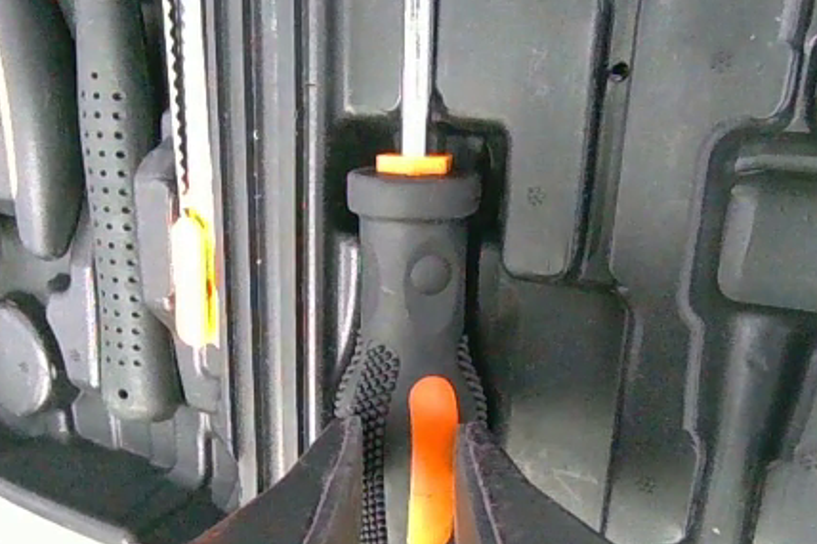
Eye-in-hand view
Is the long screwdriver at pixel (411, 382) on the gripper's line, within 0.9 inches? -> Yes
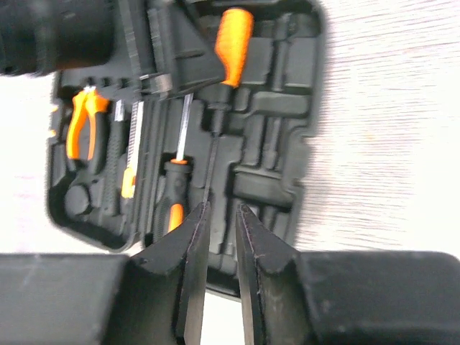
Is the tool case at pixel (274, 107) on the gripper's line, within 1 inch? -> No
